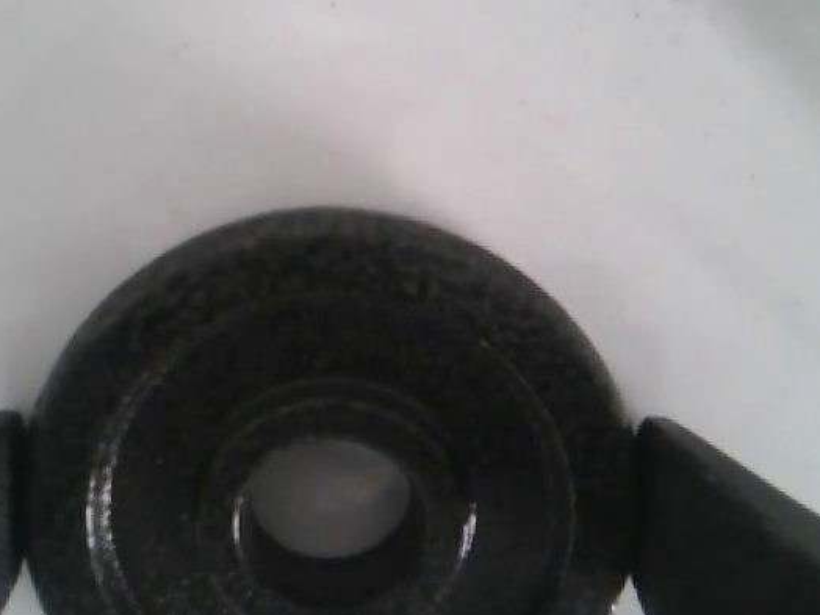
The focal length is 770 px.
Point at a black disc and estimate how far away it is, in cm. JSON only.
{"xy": [374, 330], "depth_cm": 8.1}
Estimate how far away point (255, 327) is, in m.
0.080
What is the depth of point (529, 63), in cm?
9.4
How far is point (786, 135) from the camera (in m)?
0.097
